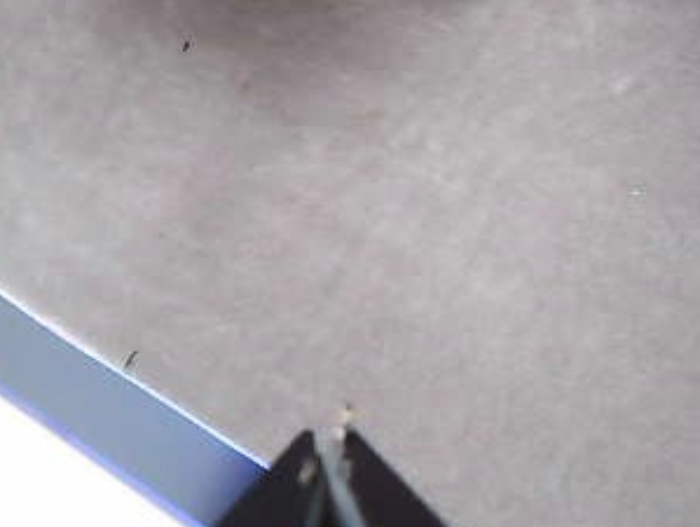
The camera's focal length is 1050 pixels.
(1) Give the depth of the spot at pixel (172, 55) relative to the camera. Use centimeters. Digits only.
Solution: 52.9
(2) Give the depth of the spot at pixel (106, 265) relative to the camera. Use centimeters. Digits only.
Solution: 50.9
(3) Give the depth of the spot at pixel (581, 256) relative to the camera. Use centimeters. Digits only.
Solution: 43.1
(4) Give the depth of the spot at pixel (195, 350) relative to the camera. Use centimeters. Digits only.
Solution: 48.1
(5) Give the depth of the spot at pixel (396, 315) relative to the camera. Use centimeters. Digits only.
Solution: 45.3
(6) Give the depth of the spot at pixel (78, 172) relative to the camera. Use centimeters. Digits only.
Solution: 53.0
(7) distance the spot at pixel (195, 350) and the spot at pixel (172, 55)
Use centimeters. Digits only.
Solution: 15.4
